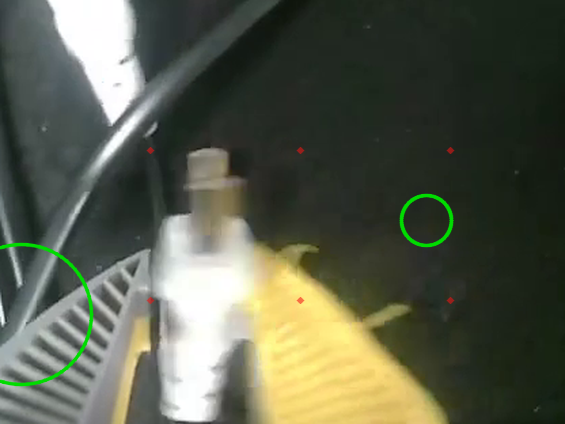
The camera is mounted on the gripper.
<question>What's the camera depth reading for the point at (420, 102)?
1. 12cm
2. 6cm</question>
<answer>1</answer>
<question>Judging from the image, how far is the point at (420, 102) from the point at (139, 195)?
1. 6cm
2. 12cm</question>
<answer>1</answer>
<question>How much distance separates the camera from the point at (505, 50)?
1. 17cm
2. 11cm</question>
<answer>2</answer>
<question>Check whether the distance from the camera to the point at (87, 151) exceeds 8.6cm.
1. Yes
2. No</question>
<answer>1</answer>
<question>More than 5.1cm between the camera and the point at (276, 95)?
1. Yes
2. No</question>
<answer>1</answer>
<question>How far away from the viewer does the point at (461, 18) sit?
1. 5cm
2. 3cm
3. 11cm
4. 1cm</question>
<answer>3</answer>
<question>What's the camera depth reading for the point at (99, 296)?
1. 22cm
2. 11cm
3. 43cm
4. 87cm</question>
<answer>2</answer>
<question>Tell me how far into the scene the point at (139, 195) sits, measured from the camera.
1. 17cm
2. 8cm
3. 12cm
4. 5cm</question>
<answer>3</answer>
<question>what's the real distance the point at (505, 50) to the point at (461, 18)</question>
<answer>1cm.</answer>
